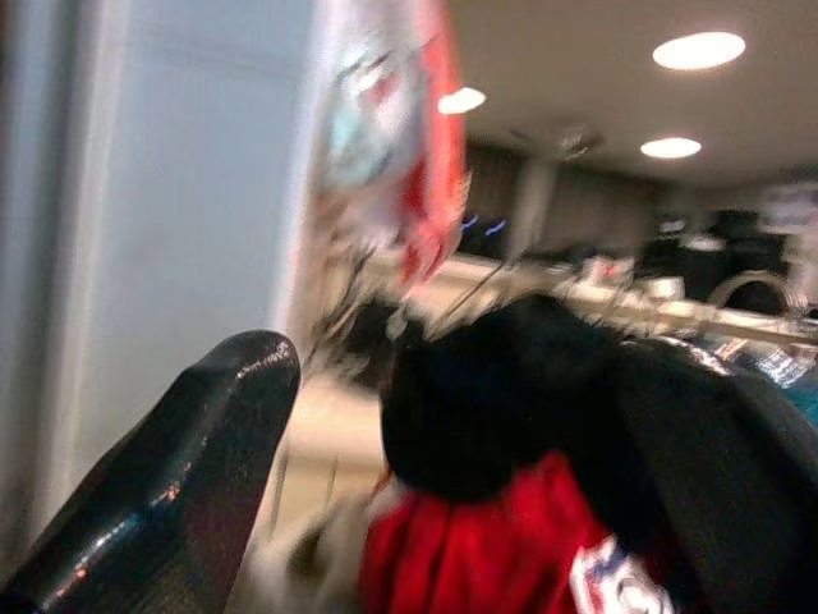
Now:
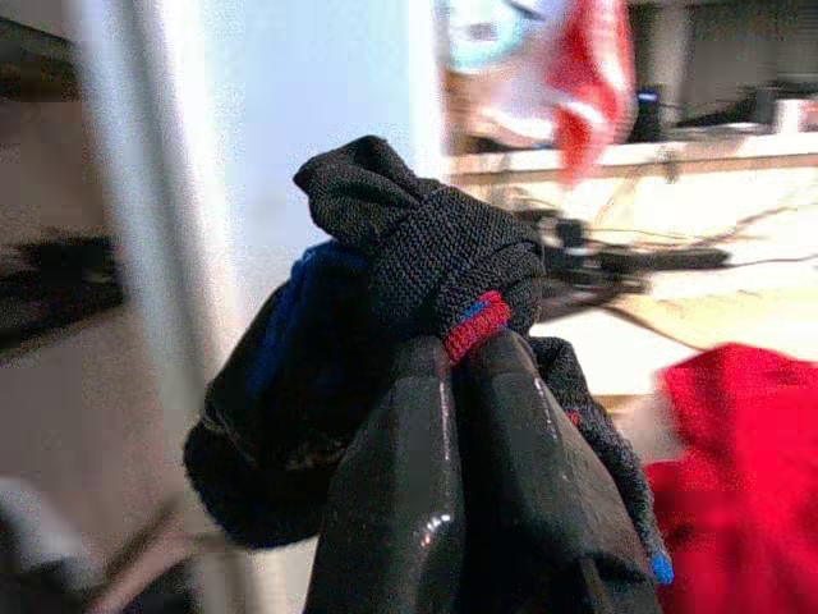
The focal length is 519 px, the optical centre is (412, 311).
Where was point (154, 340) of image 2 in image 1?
out of view
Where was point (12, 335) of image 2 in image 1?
out of view
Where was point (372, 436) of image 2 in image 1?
on the gripper
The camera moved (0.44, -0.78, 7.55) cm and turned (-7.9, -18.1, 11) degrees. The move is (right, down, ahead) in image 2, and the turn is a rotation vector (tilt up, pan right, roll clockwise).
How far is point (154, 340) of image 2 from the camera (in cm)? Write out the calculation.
Same point in image 1: out of view, so can't triangulate
Depth by eye ≈ 31.0 cm
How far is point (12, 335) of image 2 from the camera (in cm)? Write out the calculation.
Same point in image 1: out of view, so can't triangulate
Depth by eye ≈ 87.7 cm
